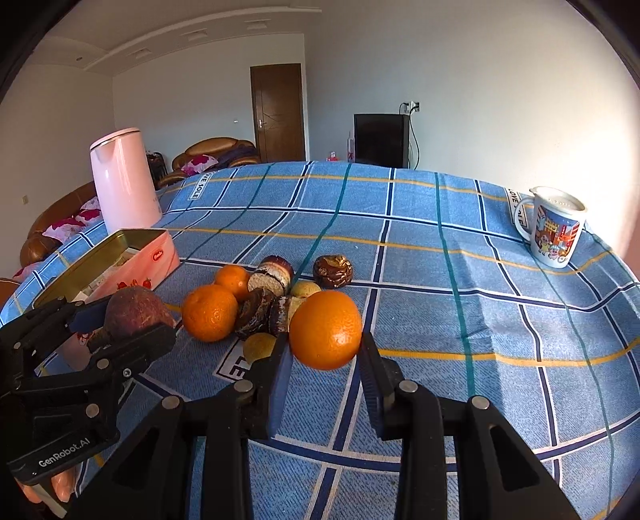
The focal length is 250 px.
Relative to the blue checked cloth at [450, 291], where is the orange at [325, 327] along the camera's left/right, up/down and forward/back axes?
A. 12 centimetres left, 1 centimetre down, 11 centimetres back B. 12 centimetres right, 1 centimetre down, 11 centimetres back
A.
Based on the image, is the orange at [325, 327] less than 8 centimetres across?
A. No B. Yes
B.
